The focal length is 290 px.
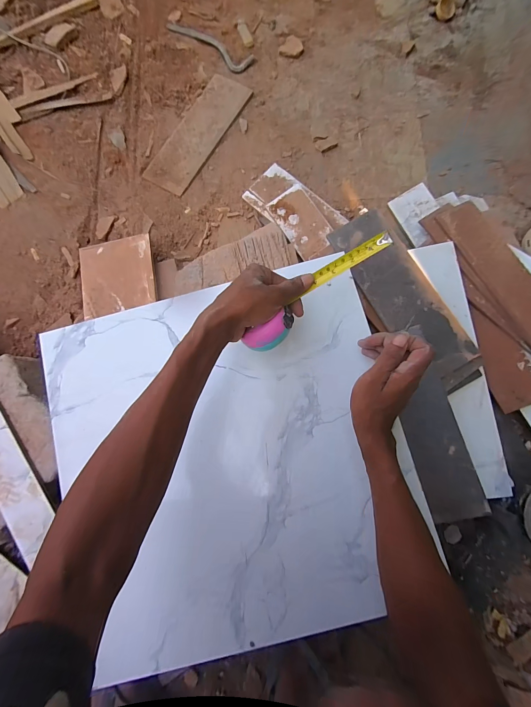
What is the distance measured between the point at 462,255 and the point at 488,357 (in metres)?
0.177

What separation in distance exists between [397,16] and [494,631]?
1.206 metres

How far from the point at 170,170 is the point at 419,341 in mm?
603

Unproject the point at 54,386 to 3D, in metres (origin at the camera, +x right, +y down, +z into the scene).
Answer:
(-0.321, 0.051, 0.444)

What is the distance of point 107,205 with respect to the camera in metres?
0.607

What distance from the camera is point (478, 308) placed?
49.1 centimetres

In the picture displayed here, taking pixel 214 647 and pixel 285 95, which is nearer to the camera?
pixel 214 647

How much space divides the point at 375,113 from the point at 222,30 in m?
0.417

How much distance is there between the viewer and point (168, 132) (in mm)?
637

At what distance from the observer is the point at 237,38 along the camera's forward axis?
67.3 centimetres

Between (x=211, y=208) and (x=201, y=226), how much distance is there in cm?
4.1

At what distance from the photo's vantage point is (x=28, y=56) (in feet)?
2.222

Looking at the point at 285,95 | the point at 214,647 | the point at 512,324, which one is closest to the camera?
the point at 214,647

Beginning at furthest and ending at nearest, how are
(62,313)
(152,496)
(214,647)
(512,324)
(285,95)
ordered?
1. (285,95)
2. (62,313)
3. (512,324)
4. (214,647)
5. (152,496)

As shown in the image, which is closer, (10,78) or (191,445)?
(191,445)

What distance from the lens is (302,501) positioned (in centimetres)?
40.5

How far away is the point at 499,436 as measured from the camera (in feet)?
1.491

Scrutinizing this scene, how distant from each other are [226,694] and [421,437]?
495 mm

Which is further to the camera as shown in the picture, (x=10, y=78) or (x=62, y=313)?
(x=10, y=78)

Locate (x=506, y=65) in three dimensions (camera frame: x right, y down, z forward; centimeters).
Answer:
(50.2, -60.2, 60.8)

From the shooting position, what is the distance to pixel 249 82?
653 millimetres

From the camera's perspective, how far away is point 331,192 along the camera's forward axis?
601mm

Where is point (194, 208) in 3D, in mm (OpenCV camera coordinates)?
(-148, -303, 609)
